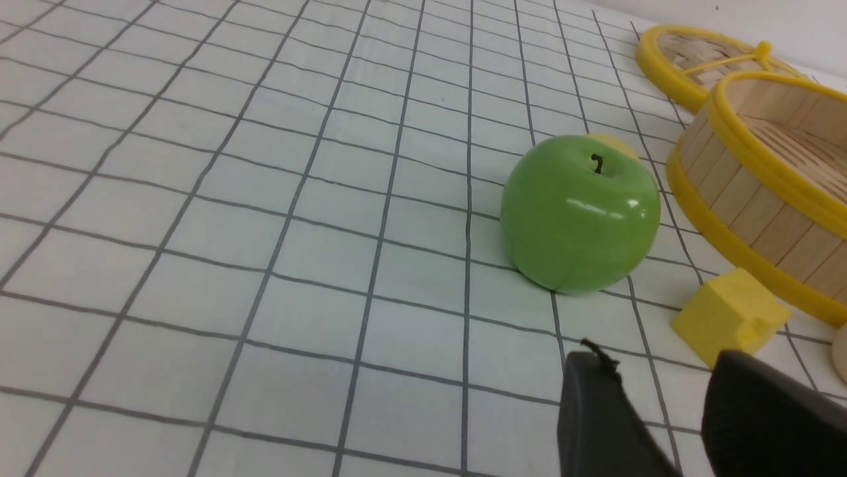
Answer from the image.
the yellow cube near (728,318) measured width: 2.0 inches
